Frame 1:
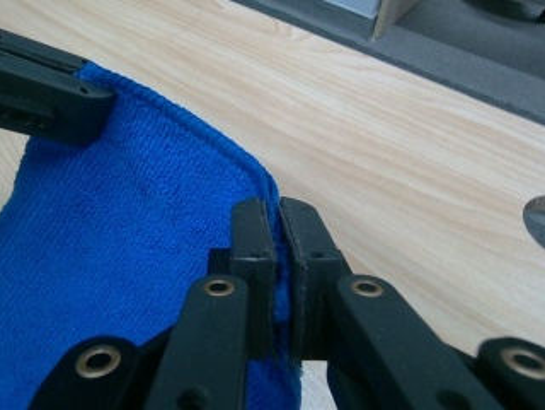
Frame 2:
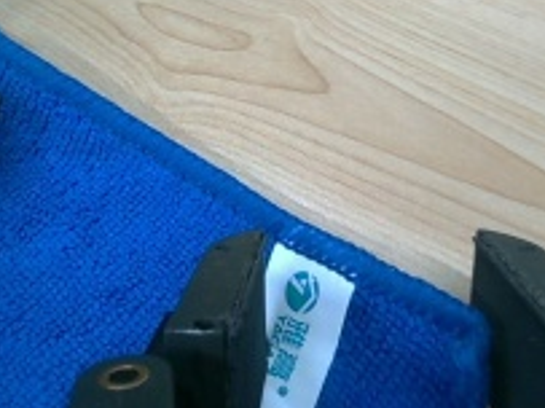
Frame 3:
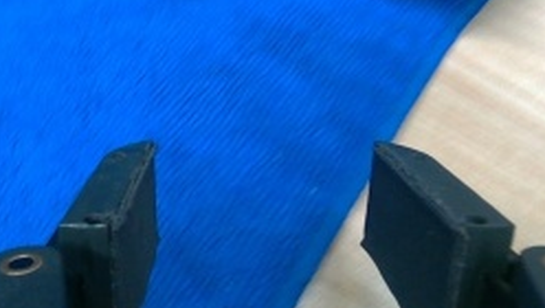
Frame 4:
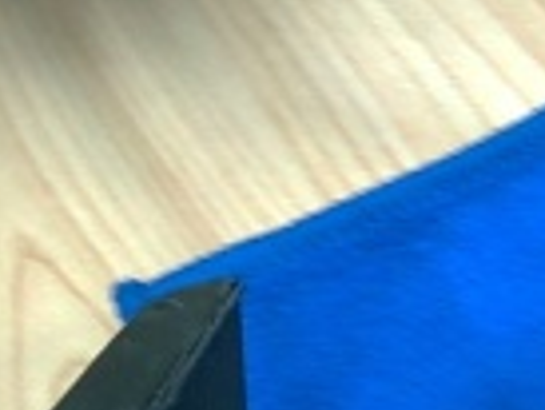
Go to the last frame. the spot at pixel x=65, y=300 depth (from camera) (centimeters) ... 17.2
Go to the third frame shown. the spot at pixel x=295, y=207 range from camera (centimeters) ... 13.1
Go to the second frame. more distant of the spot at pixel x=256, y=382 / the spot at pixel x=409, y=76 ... spot at pixel x=409, y=76
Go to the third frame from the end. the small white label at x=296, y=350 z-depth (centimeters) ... 8.8
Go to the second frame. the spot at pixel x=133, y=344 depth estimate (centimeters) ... 9.6
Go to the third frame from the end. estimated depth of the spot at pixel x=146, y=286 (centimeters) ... 10.1
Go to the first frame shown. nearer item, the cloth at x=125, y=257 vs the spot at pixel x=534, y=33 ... cloth at x=125, y=257
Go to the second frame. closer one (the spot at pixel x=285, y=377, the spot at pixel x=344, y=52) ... spot at pixel x=285, y=377
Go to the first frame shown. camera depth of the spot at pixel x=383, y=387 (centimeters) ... 5.1
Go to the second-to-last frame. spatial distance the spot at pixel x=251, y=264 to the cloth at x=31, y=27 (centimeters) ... 10.7
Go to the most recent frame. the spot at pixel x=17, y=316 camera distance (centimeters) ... 17.2
